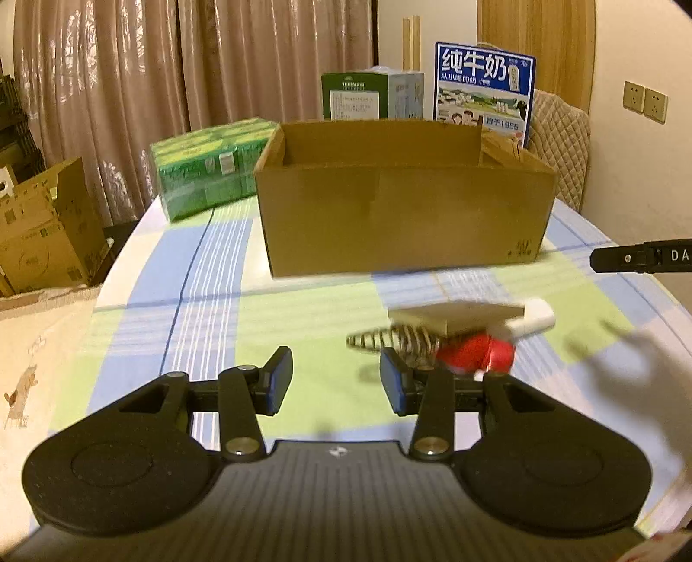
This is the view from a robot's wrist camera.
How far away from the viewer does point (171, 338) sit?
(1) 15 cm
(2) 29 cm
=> (2)
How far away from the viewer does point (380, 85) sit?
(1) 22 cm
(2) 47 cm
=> (2)
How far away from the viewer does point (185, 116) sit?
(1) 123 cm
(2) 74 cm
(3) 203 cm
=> (1)
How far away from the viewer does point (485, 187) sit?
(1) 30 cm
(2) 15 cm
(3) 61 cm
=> (1)
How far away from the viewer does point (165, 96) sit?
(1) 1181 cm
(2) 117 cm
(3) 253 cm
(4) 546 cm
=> (2)
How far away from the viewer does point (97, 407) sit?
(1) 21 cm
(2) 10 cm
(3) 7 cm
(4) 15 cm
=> (1)
